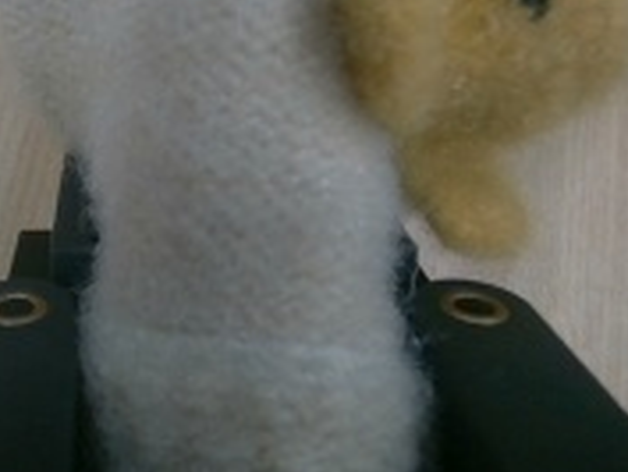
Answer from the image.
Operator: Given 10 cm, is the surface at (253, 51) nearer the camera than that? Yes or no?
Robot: Yes.
